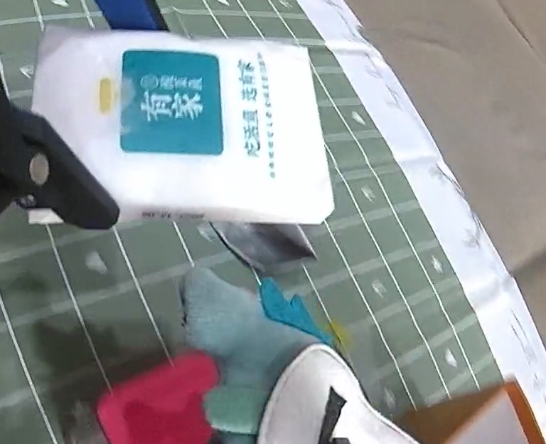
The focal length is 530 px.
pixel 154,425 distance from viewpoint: 22 cm
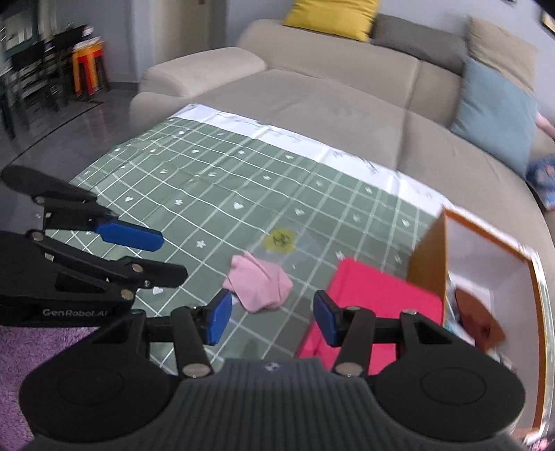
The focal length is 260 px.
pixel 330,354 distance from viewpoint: 17 cm
